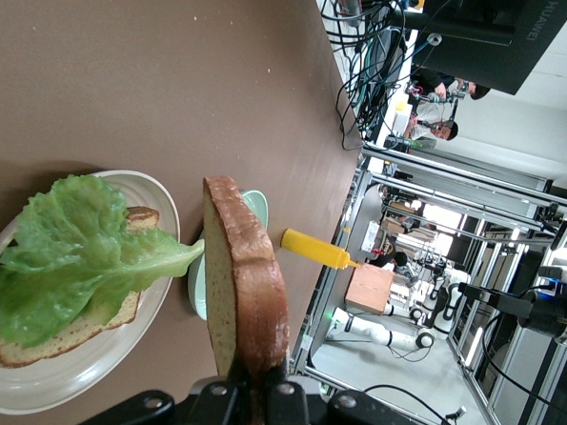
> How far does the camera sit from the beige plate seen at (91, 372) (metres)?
It's roughly 0.329 m from the lens.
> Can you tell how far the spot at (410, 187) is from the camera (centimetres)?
Its depth is about 203.8 cm.
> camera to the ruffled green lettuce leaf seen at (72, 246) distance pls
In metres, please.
It's about 0.239 m away.
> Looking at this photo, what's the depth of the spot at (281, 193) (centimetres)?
It's roughly 73.3 cm from the lens.
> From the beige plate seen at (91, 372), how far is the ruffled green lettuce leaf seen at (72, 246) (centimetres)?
About 15.7 cm apart.
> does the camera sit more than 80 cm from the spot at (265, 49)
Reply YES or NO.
NO
